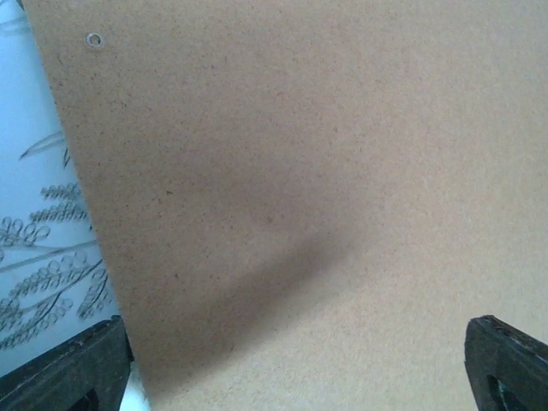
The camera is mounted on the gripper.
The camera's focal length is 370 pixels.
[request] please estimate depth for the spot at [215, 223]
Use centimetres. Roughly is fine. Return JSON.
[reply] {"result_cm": 11}
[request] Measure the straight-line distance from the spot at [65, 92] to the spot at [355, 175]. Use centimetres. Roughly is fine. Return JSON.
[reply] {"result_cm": 9}
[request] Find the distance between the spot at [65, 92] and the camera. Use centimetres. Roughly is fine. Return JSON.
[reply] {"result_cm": 9}
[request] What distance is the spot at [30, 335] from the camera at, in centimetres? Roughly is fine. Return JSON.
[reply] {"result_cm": 9}
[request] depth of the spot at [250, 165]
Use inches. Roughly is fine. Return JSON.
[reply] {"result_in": 4}
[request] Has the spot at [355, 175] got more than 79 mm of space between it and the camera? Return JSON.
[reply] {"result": true}
